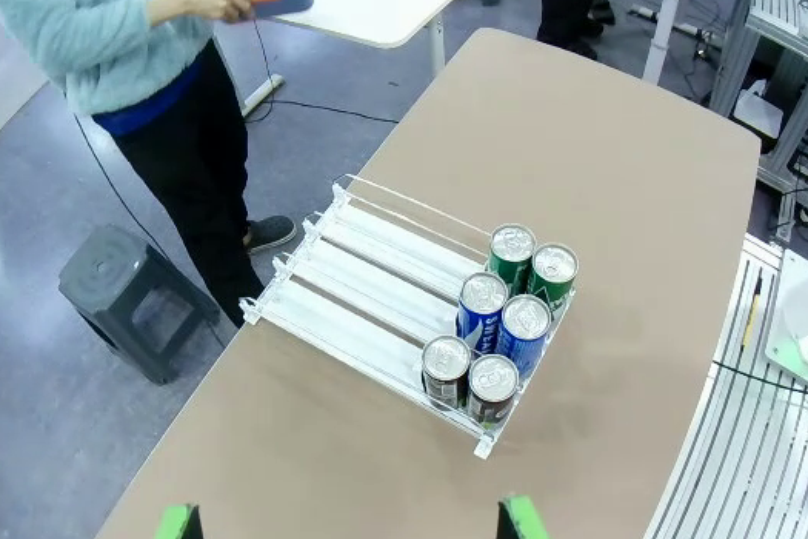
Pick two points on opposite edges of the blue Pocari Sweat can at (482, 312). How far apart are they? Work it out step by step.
Real size ≈ 4.6 cm
Opposite edges: (459, 307), (501, 316)
Apparent size = sqrt((501 - 459)^2 + (316 - 307)^2) = 43 px
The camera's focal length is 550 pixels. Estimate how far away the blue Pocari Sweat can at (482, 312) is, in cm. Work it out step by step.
Depth = focal length * real size / apparent size = 550 * 4.6 / 43 = 58.8 cm
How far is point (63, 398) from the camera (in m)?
1.816
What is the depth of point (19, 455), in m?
1.743
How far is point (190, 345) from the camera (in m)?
1.814
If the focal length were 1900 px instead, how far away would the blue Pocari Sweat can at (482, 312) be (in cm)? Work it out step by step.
Depth = focal length * real size / apparent size = 1900 * 4.6 / 43 = 203.3 cm
